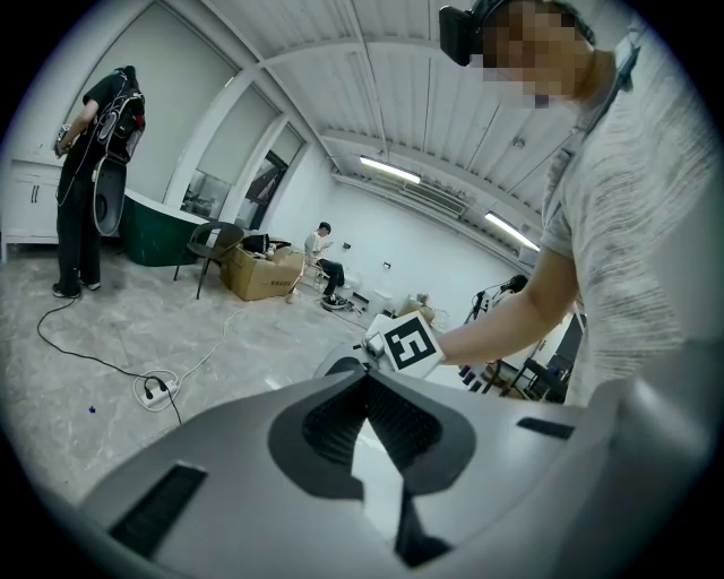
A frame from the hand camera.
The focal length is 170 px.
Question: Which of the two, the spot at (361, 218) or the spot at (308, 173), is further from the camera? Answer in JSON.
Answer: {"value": "spot at (361, 218)"}

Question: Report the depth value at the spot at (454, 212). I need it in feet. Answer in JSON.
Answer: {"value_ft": 9.8}

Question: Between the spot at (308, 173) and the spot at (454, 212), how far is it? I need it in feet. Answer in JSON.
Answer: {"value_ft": 10.1}

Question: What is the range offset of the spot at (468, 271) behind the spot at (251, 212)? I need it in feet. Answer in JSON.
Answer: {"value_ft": 2.0}

